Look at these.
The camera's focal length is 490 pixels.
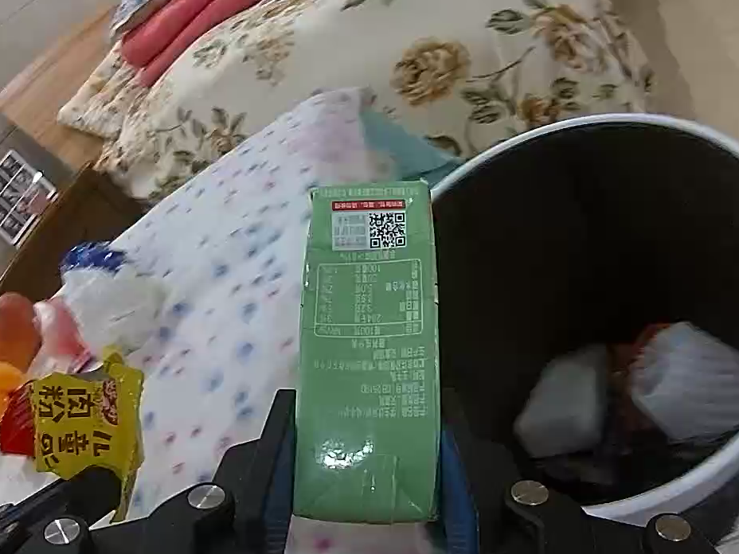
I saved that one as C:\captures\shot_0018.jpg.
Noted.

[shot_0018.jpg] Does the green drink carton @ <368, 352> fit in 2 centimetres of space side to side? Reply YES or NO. NO
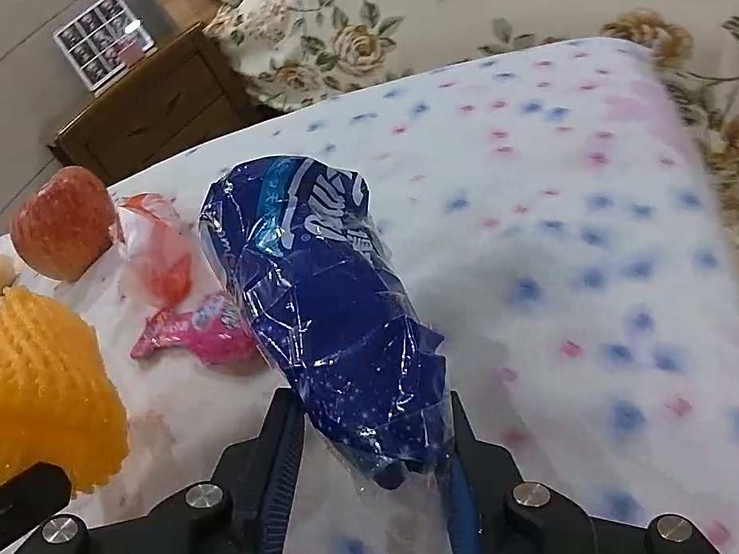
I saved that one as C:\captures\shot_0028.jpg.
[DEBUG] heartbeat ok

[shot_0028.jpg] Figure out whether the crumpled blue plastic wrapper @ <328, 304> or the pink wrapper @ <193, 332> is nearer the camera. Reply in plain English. It looks like the crumpled blue plastic wrapper is nearer.
